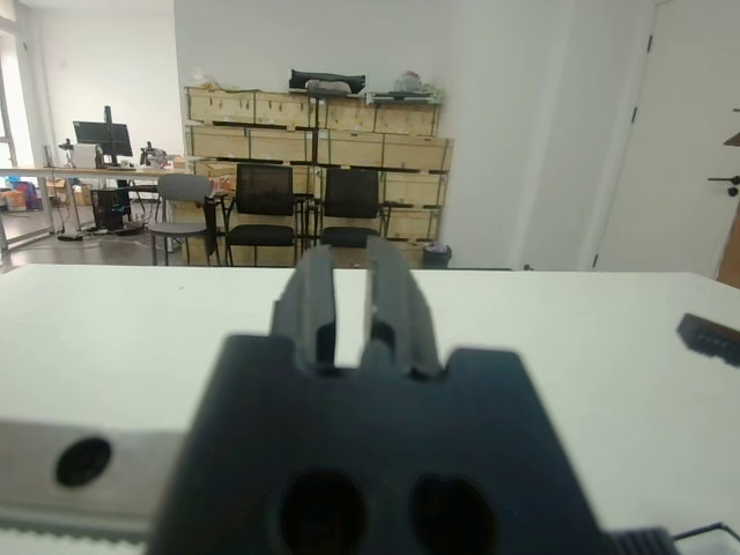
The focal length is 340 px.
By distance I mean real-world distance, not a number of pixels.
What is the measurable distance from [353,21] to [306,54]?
1.473 ft

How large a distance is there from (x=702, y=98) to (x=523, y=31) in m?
1.175

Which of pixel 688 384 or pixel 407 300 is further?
pixel 688 384

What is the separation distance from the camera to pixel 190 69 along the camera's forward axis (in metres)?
2.729

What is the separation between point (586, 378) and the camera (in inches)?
14.64

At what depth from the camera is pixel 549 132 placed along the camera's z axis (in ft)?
8.104

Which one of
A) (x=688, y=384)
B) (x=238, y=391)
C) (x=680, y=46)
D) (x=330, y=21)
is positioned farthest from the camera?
(x=330, y=21)

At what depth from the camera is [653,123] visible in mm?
2127

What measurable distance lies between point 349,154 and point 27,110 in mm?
3950

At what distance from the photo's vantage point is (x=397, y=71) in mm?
2879

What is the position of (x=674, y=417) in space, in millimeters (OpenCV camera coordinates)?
(307, 131, 314)

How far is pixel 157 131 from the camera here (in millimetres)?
4064

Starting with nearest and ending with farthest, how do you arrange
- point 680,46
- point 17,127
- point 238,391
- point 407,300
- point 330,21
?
point 238,391, point 407,300, point 680,46, point 330,21, point 17,127

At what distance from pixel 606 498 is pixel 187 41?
11.407 feet

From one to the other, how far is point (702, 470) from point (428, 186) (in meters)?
2.822

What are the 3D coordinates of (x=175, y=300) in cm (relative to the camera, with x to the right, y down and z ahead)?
(-25.6, 3.1, 50.0)

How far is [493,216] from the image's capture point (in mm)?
2814

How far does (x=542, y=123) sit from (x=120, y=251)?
3.822 metres

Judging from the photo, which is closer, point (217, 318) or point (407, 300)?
point (407, 300)

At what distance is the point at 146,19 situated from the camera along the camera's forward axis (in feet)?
12.337

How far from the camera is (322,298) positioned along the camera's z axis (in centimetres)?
8.7

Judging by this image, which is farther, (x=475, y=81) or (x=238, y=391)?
(x=475, y=81)

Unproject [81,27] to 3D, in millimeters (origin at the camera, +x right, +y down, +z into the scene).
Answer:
(-3058, -2877, 3766)
